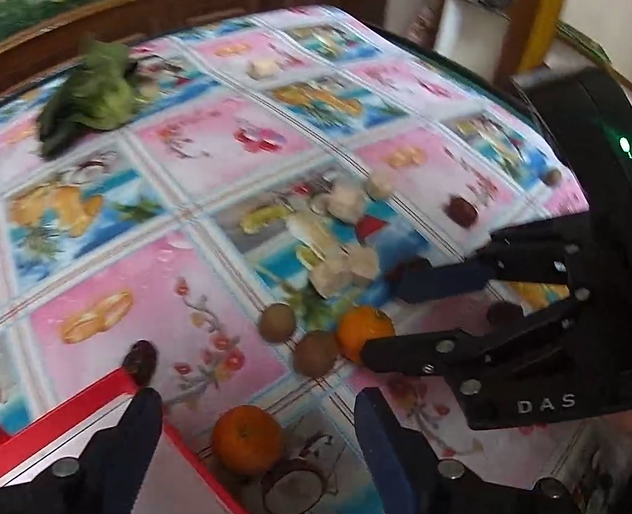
depth from camera for the spot at (546, 301)
I need it in cm. Answer in JSON.
=> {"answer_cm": 25.8}
depth from camera for the spot at (388, 371)
I need it in cm. Answer in JSON.
=> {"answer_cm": 17.0}
depth from camera for the spot at (250, 349)
I need it in cm. Answer in JSON.
=> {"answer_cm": 20.3}
depth from camera for the spot at (422, 124)
I need it in cm. Answer in JSON.
=> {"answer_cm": 39.0}
depth from camera for the spot at (146, 5)
I need it in cm. Answer in JSON.
=> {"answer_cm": 93.0}
depth from camera for the spot at (493, 90)
I need it in cm. Answer in JSON.
=> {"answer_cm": 50.5}
